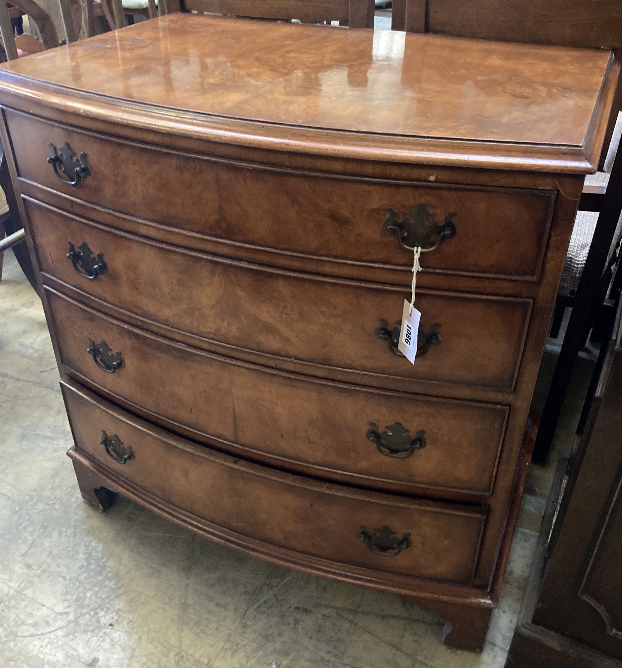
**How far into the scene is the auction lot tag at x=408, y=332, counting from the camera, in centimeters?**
Approx. 112 cm

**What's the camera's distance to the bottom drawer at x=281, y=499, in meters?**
Approx. 1.36 m

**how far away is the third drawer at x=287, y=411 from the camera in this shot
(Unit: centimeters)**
Approx. 127 cm

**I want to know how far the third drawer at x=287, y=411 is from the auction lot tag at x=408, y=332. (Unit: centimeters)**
Approx. 23 cm

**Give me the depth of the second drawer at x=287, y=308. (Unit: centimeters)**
Approx. 118 cm

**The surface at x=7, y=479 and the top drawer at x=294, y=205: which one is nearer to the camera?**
The top drawer at x=294, y=205

